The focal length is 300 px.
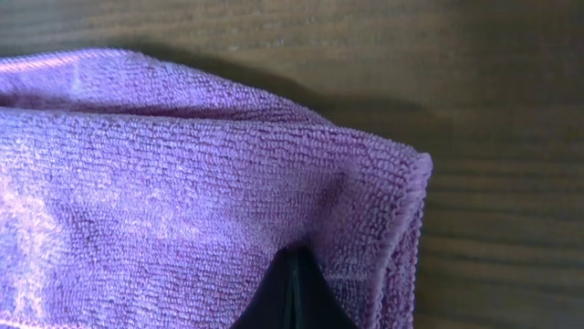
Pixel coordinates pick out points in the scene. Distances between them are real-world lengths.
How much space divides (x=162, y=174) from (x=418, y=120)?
85 mm

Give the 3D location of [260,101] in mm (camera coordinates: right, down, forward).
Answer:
(-10, -20, 99)

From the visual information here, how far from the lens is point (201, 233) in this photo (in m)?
0.103

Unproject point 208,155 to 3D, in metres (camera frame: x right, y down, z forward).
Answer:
(-0.026, -0.002, 0.094)

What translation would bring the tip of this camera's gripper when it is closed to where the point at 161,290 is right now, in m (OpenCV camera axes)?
(-0.047, 0.011, 0.013)

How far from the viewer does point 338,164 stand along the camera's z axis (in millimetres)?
88

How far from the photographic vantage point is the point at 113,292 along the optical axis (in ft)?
0.364

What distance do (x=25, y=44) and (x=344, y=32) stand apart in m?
0.139

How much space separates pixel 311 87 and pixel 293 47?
0.052ft

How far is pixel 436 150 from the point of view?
0.305ft

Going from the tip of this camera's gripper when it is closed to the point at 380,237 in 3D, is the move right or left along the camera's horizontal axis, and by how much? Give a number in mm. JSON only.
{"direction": "right", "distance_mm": 27}

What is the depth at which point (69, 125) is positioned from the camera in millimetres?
103

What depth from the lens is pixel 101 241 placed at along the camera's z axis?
11.2 cm

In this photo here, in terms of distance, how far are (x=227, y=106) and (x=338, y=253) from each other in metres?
0.060

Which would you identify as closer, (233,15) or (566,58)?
(566,58)

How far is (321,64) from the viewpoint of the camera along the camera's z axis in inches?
4.01

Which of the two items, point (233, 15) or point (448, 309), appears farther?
point (233, 15)

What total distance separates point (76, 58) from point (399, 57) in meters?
0.120

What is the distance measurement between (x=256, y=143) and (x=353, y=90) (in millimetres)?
37

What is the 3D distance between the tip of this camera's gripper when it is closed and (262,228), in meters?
0.016

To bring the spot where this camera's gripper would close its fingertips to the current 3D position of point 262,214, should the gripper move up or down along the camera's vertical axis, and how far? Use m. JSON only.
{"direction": "up", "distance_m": 0.018}

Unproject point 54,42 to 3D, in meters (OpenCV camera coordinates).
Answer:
(-0.102, -0.052, 0.127)

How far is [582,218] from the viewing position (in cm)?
8.4

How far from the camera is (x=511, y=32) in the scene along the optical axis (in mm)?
90
